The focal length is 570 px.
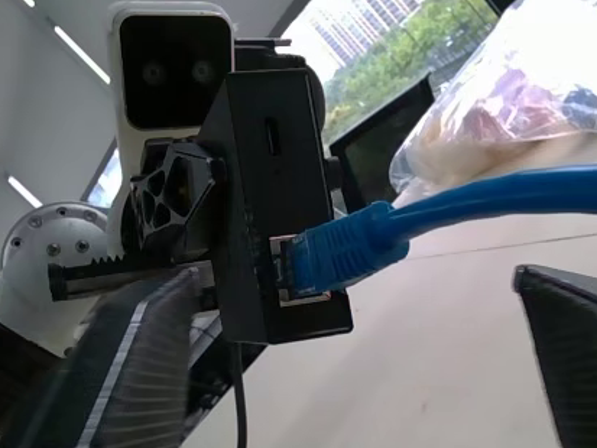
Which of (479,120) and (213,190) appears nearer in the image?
(213,190)

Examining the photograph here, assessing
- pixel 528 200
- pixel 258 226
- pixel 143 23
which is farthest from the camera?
pixel 143 23

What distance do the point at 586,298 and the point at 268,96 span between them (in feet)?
0.272

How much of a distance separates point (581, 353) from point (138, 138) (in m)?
0.166

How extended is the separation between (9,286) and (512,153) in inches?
15.19

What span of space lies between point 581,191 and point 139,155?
16.8 cm

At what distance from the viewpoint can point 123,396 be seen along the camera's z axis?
6.5cm

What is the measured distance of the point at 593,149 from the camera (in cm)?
39.2

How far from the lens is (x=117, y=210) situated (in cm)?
21.1

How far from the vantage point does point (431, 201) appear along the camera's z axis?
8.6 centimetres

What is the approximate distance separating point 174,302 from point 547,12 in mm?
513

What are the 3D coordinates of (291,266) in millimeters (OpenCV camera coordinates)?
(-1, 9, 120)

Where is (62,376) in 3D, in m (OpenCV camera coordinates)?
(-0.027, 0.018, 0.066)

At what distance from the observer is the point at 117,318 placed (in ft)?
0.246

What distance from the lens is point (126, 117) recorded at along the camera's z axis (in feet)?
0.658

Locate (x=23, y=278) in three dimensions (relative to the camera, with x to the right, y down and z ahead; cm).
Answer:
(-11.1, 2.2, 23.1)

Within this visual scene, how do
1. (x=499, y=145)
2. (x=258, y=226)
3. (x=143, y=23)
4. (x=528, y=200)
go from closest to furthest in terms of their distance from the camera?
(x=528, y=200) < (x=258, y=226) < (x=143, y=23) < (x=499, y=145)

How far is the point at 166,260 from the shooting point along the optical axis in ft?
0.572

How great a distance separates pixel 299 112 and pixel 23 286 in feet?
0.509

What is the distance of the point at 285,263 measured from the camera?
0.122 metres

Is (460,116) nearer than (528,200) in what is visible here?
No

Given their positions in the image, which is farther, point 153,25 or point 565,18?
point 565,18

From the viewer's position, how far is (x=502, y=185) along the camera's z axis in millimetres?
74
